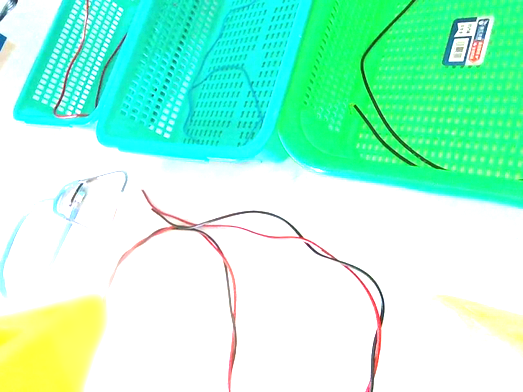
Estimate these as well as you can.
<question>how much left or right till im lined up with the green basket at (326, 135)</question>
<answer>64 mm right</answer>
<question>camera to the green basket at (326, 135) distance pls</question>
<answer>Approximately 323 mm</answer>
